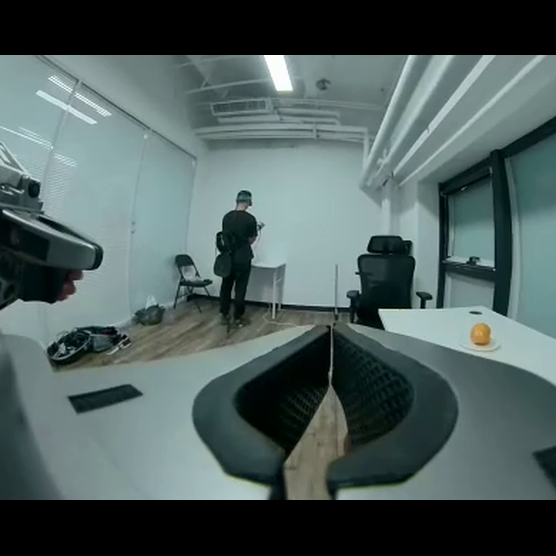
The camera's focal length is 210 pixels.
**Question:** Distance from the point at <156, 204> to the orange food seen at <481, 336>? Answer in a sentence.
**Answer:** The distance from the orange food seen at <481, 336> to the point at <156, 204> is 3.4 m.

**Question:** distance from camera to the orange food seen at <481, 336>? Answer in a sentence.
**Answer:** The range from the camera to the orange food seen at <481, 336> is 0.5 m.

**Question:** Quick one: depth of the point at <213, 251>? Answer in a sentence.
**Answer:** The camera sees the point at <213, 251> at a depth of 3.6 m.

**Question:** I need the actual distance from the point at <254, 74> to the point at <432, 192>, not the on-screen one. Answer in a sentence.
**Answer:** Between the point at <254, 74> and the point at <432, 192>, the distance is 2.8 m.

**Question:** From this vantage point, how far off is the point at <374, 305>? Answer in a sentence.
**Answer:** Looking through the camera, the point at <374, 305> is about 1.8 m away.

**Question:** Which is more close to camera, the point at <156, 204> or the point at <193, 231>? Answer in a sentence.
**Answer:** Comparing the point at <156, 204> with the point at <193, 231>, the nearer to the camera is the point at <156, 204>.

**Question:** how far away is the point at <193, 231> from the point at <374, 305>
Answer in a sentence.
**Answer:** The real-world distance between the point at <374, 305> and the point at <193, 231> is approximately 3.1 m.

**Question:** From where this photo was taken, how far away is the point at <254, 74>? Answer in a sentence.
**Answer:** From the viewpoint of this photo, the point at <254, 74> is 2.2 m away.

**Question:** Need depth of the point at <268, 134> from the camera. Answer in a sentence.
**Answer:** From where the picture was taken, the point at <268, 134> is about 2.8 m away.

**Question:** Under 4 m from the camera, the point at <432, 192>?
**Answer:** yes

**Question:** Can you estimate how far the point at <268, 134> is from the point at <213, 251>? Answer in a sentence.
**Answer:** The 3D distance between the point at <213, 251> and the point at <268, 134> comes to 2.1 m.

